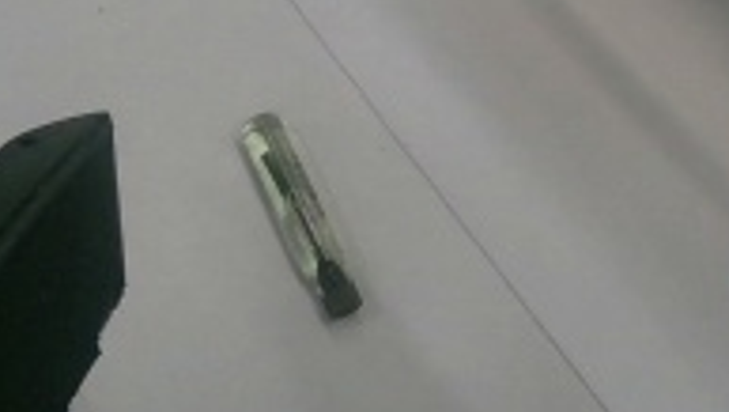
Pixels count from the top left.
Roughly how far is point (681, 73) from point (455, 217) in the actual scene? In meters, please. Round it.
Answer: 0.07
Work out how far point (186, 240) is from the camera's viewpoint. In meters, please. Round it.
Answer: 0.19
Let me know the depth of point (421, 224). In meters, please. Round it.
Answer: 0.20
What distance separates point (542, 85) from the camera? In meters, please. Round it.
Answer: 0.21
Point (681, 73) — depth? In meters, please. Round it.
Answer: 0.22
